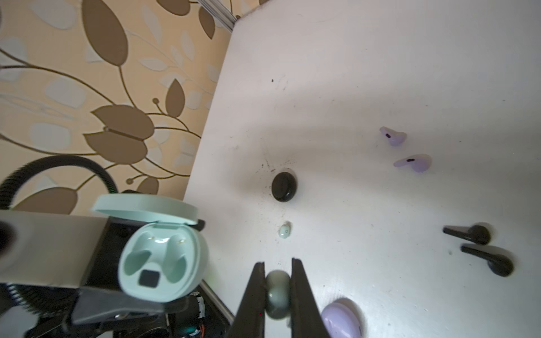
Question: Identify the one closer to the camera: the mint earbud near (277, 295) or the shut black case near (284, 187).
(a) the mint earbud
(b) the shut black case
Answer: a

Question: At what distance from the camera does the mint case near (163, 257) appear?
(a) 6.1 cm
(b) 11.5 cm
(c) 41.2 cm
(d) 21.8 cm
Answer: b

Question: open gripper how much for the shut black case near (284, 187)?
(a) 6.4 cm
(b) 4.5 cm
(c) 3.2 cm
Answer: b

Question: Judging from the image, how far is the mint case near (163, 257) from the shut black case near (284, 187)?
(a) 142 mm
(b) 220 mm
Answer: b

